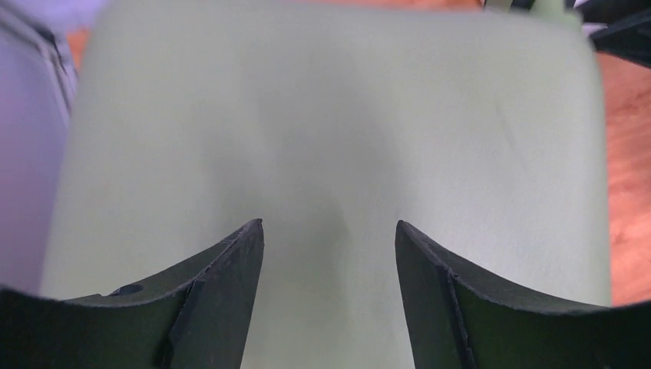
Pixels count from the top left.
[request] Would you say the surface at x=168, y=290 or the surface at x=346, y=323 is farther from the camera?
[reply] The surface at x=346, y=323.
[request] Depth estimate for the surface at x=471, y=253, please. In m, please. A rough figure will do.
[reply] ~0.19 metres.
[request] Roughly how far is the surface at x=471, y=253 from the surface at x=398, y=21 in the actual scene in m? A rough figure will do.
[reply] ~0.15 metres.
